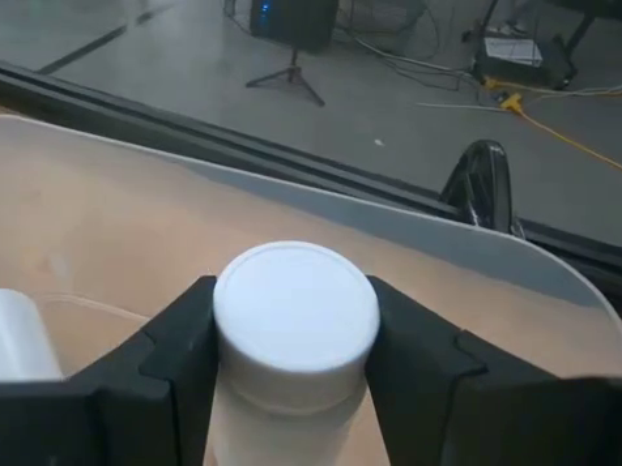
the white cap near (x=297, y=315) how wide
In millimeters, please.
32 millimeters
